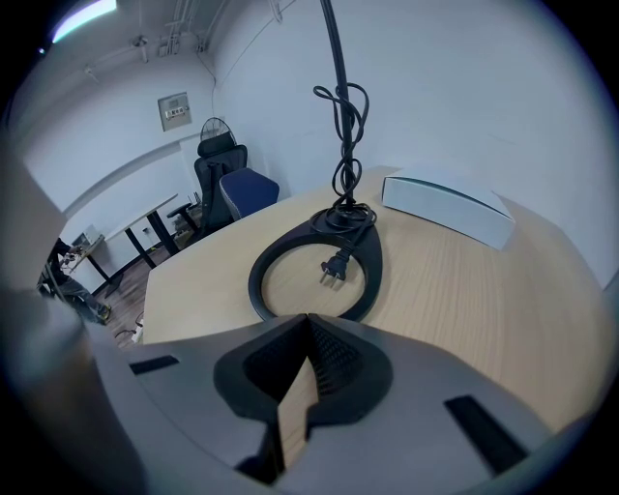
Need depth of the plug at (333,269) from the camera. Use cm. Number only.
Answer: 14.7
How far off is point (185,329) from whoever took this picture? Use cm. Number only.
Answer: 12.2
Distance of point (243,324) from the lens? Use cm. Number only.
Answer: 12.8
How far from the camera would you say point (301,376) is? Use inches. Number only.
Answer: 3.6
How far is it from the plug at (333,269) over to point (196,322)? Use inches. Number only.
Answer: 6.5
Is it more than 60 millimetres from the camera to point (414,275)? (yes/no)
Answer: yes
